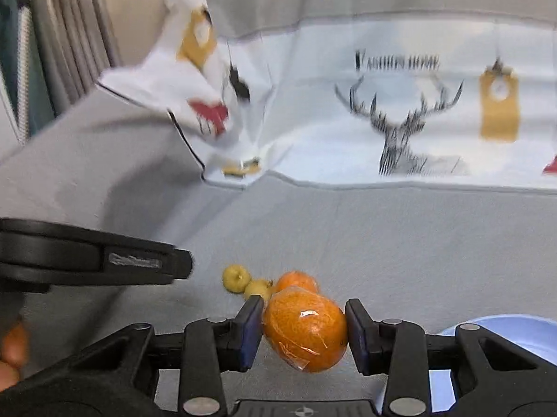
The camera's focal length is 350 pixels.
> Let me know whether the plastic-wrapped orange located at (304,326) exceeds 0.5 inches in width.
Yep.
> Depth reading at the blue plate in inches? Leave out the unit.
8.1
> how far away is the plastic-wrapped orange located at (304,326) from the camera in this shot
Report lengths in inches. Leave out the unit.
4.8
